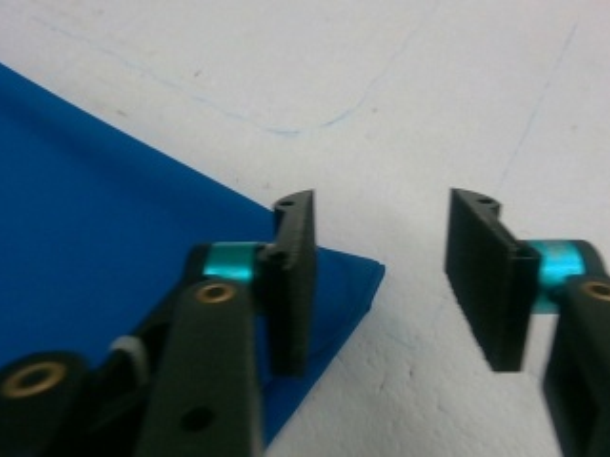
Between the surface at (599, 286) and the surface at (523, 258), the distance is 0.014 m.
The camera sees the surface at (370, 141) at a depth of 0.178 m.
The estimated depth of the surface at (359, 84) from the camera is 0.196 m.
When the surface at (523, 258) and the surface at (2, 214) are compared by distance to the camera, the closer is the surface at (523, 258).
The camera sees the surface at (0, 296) at a depth of 0.147 m.
Weighing the surface at (599, 286) against the surface at (540, 237) for camera distance, the nearer is the surface at (599, 286).
